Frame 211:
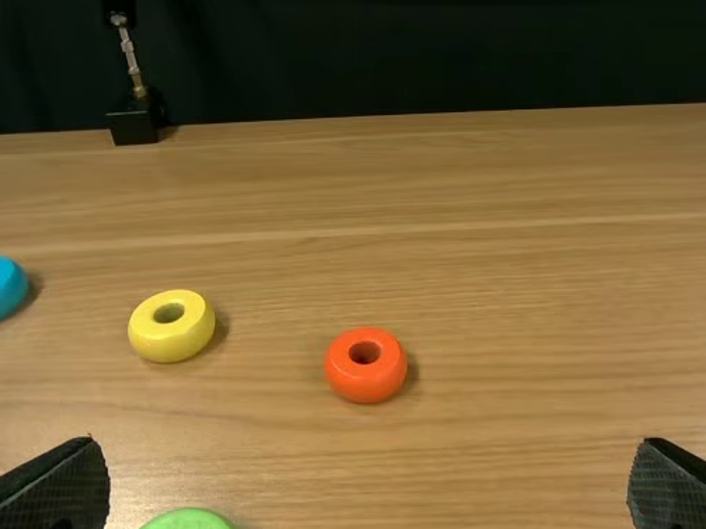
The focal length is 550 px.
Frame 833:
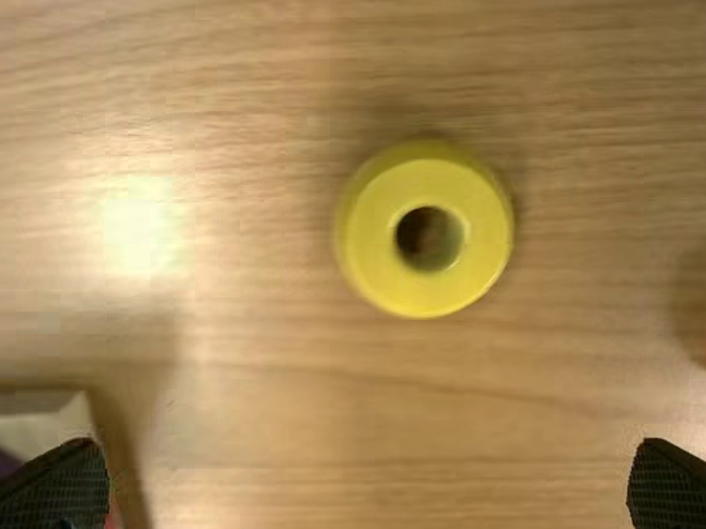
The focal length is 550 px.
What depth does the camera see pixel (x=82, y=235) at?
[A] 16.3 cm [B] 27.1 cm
[A]
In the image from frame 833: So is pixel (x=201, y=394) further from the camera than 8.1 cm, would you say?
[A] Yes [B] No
[A]
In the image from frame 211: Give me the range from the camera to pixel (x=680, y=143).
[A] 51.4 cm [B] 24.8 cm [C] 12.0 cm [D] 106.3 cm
[A]
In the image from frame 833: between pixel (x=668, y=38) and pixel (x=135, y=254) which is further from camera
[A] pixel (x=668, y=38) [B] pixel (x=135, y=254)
[B]
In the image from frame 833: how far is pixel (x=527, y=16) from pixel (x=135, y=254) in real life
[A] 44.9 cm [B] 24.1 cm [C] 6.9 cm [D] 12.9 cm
[D]
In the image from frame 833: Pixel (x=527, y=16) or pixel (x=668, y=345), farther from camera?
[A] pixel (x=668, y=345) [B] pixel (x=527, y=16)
[A]
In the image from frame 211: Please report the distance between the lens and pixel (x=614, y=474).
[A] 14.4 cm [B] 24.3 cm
[B]
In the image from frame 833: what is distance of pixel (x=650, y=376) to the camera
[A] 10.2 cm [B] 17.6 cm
[B]
